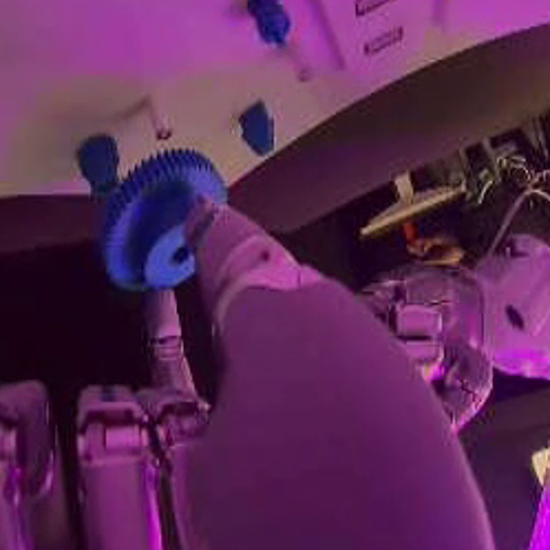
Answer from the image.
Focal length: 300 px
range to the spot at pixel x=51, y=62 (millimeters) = 84
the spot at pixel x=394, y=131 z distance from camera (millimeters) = 333
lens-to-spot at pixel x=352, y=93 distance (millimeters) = 221
